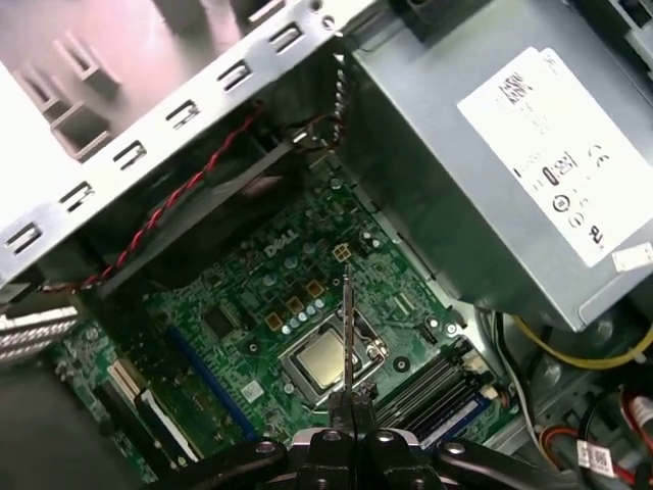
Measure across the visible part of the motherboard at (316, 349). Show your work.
Actual size ≈ 24.6 cm
Edge pixels: (127, 457), (427, 286)
Size in the image = √((427 − 127)² + (457 − 286)²) = 345 px
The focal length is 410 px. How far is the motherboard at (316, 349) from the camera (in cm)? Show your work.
Depth = focal length × actual size / size in the image = 410 × 24.6 / 345 = 29.2 cm
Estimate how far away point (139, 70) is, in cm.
30.3
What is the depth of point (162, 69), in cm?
30.4
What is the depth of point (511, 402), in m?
0.285
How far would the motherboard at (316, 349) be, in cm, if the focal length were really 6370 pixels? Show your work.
Depth = focal length × actual size / size in the image = 6370 × 24.6 / 345 = 454.2 cm
